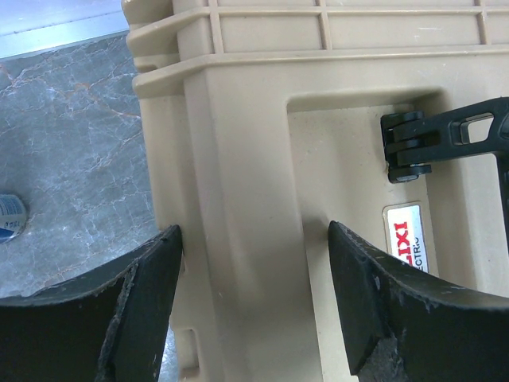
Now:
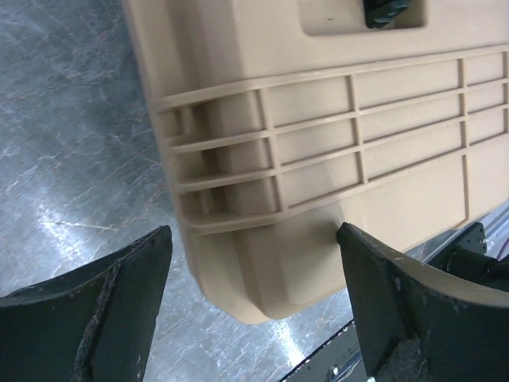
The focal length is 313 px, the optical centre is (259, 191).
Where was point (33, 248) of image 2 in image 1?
out of view
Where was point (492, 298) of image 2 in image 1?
on the gripper
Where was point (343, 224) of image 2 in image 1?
on the gripper
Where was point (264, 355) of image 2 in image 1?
out of view
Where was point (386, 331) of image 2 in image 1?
on the gripper
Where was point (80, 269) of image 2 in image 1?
on the gripper
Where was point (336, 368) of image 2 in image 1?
out of view
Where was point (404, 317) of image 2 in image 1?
on the gripper
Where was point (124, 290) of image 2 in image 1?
on the gripper
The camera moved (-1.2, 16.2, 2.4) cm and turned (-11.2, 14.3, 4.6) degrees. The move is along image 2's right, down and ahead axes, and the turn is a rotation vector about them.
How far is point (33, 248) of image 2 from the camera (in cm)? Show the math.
Match in image 1: out of view, so can't triangulate
Estimated depth ≈ 27.8 cm
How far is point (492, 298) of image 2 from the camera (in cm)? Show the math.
Match in image 1: it moves with the camera, so can't triangulate
Estimated depth ≈ 6.5 cm
